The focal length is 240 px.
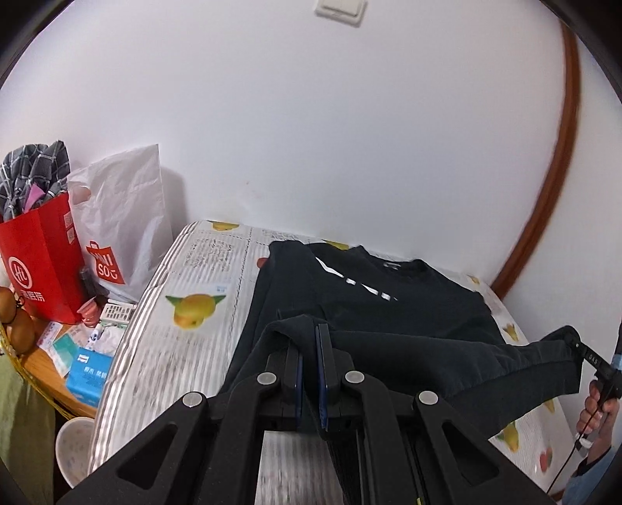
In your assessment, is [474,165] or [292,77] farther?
[474,165]

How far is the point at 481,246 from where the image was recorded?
1.900 feet

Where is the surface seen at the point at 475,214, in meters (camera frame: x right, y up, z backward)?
(0.454, 0.149, -0.520)

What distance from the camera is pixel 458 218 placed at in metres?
0.52

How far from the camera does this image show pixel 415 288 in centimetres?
43.5

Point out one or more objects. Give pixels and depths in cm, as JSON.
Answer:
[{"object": "black shirt", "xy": [389, 307], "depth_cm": 36.1}]

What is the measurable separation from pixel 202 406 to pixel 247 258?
34.8cm

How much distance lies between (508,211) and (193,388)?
85.2 centimetres

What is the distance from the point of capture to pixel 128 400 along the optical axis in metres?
0.16

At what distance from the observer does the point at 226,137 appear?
0.38 m

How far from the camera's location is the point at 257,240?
17.63 inches

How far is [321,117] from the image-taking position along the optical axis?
38.3cm

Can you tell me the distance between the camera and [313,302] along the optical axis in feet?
1.02

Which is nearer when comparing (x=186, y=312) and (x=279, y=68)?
(x=186, y=312)

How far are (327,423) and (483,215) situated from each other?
695 millimetres

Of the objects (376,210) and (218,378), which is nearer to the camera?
(218,378)

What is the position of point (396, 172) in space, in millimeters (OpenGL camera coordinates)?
(186, 205, -452)

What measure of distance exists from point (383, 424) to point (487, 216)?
707 mm
